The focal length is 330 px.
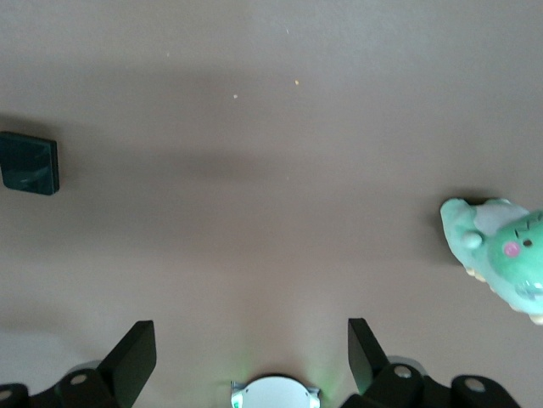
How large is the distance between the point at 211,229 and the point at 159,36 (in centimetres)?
28.0

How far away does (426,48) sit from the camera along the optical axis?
41.2cm

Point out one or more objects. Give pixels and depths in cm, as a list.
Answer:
- phone (30, 163): 46.4 cm
- plush toy (501, 255): 38.3 cm

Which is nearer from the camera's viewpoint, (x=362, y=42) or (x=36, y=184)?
(x=362, y=42)

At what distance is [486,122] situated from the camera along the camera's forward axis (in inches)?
17.77

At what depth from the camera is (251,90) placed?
17.14 inches

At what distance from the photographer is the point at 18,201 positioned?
508mm

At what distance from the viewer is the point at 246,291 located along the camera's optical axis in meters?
0.58

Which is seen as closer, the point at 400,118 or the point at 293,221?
the point at 400,118

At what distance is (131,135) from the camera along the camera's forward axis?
1.516 feet

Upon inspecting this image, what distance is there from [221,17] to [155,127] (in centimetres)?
16.9

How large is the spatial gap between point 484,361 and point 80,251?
795 mm

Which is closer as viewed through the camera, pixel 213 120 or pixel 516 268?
pixel 516 268

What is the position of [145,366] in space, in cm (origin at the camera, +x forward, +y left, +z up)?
(13.9, 5.5, -6.9)

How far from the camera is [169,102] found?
443 mm

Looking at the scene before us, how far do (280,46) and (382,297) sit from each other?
44.5 centimetres

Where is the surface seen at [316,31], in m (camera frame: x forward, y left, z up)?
(0.405, -0.054, 0.215)

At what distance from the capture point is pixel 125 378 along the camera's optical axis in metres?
0.12
